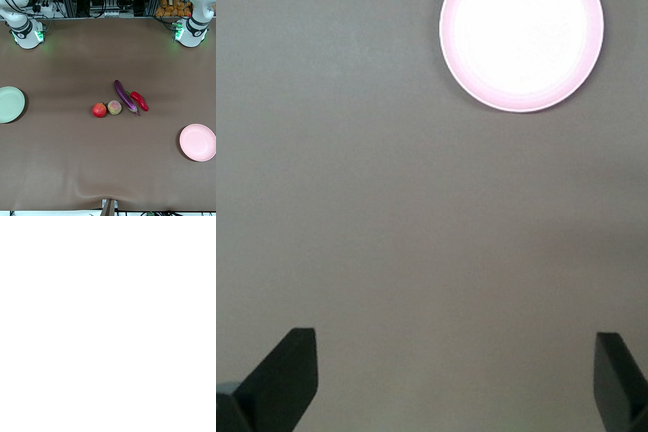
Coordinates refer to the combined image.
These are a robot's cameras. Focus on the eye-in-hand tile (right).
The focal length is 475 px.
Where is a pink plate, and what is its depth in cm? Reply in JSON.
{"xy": [521, 27], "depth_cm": 58.6}
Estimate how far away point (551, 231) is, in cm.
64.0
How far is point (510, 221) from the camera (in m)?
0.639
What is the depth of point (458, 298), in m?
0.661
